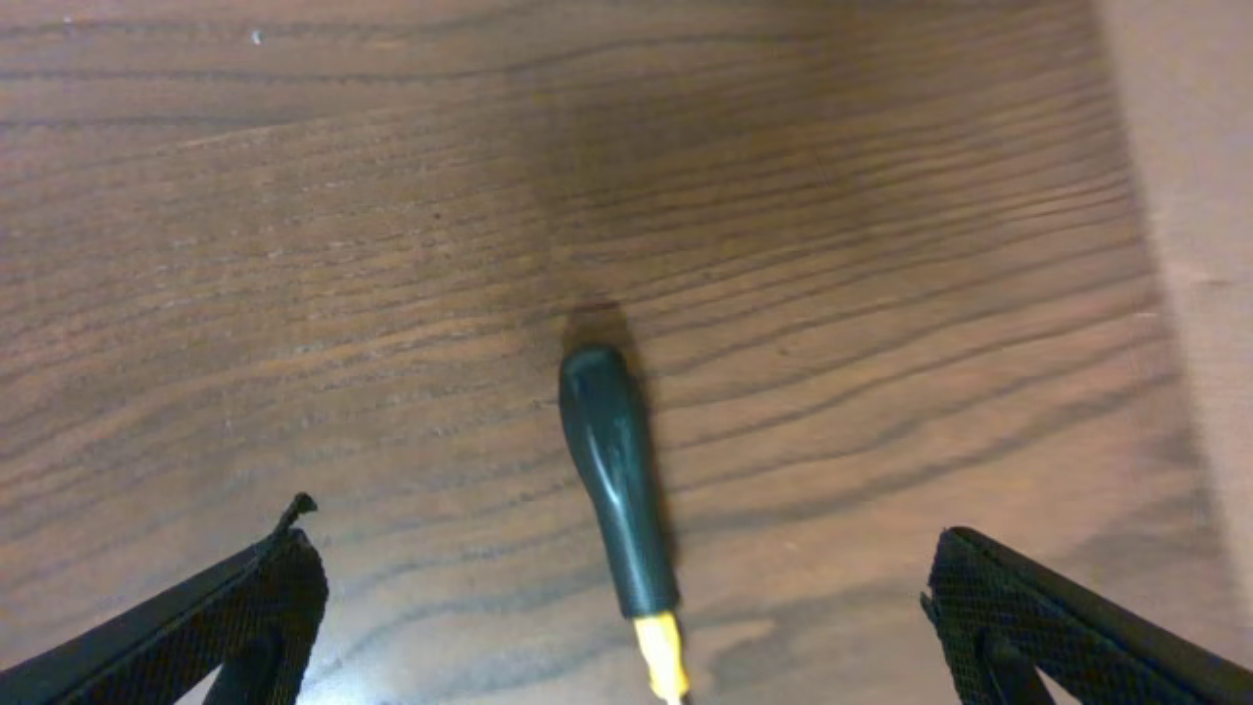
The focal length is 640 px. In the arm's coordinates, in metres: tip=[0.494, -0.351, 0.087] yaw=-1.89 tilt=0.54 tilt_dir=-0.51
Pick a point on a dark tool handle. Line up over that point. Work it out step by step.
Dark tool handle: at (602, 400)
Spot straight below the gripper: (589, 505)
Gap right in the image ≈ 0.002 m
Gap up in the image ≈ 0.028 m
Image right, in the arm's axes = (cos(yaw), sin(yaw)) = (cos(-1.89), sin(-1.89)) = (-0.314, -0.949)
Image up, in the arm's axes = (-sin(yaw), cos(yaw)) = (0.949, -0.314)
Move = gap right × image right + gap up × image up = 0.002 × (-0.314, -0.949) + 0.028 × (0.949, -0.314) = (0.026, -0.011) m
Goal = tip + move = (0.494, -0.351) + (0.026, -0.011) = (0.520, -0.362) m
Distance to move = √(0.026² + (-0.011)²) = 0.028 m
Lined up to begin with (within 0.02 m)? 0.028 ≥ 0.02, so no
